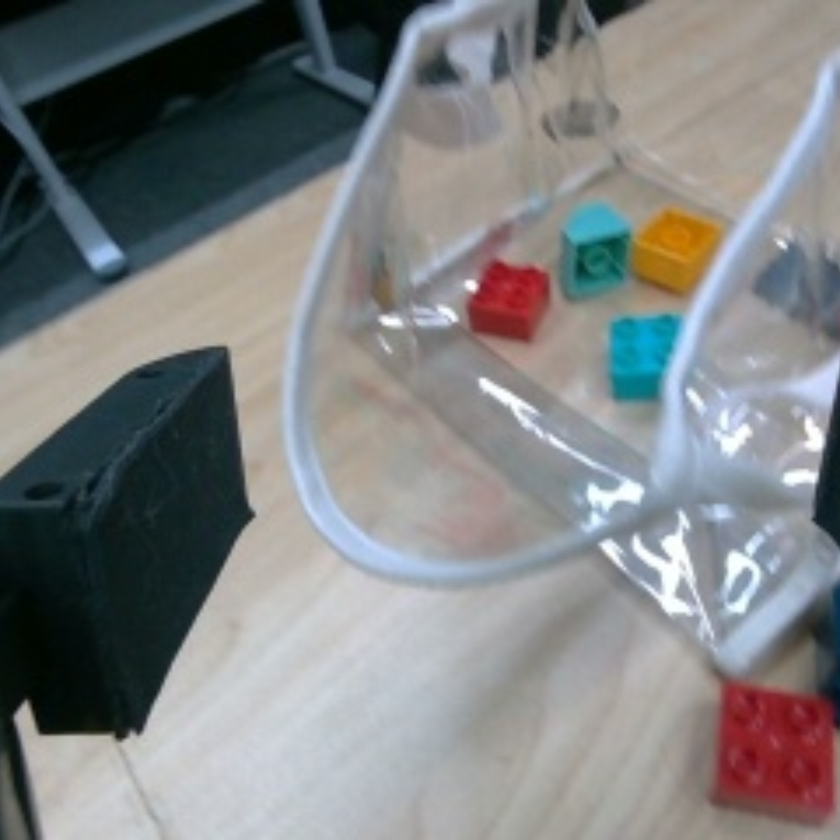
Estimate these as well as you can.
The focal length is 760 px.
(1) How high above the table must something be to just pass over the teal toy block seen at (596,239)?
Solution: Approximately 3.4 cm
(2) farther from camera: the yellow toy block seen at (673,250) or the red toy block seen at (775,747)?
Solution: The yellow toy block
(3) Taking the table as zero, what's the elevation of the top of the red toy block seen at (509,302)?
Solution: Approximately 2.2 cm
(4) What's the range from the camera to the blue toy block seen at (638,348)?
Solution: Approximately 32.1 cm
